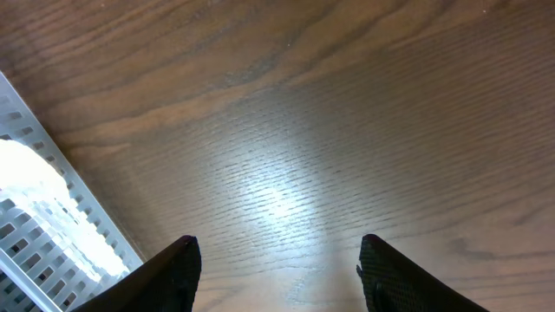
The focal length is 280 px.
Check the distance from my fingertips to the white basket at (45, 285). Approx. 19.9 cm.
